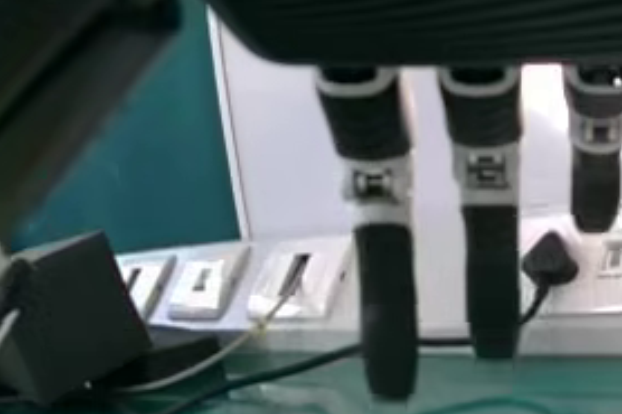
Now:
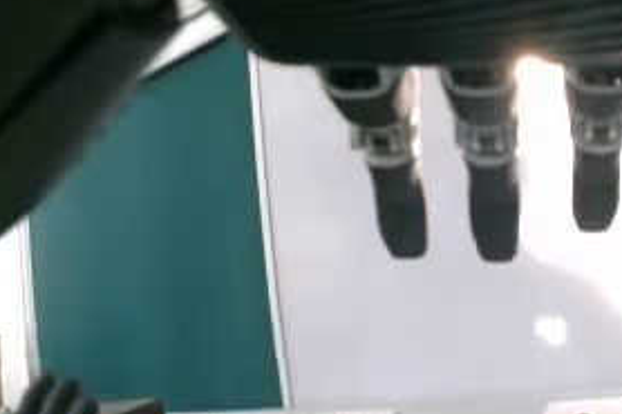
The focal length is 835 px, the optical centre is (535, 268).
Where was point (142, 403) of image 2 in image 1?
[84, 237]
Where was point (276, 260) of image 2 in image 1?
[228, 85]
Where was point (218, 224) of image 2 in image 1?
[167, 52]
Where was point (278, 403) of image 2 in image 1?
[236, 236]
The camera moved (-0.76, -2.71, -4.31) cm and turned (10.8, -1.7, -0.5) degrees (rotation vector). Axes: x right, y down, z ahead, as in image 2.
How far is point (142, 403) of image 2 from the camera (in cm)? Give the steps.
Match in image 1: (84, 237)
Lens distortion: too large to triangulate
Depth ≈ 67.1 cm
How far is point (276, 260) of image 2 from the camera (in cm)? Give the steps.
Match in image 1: (228, 85)
Lens distortion: too large to triangulate
Depth ≈ 93.1 cm
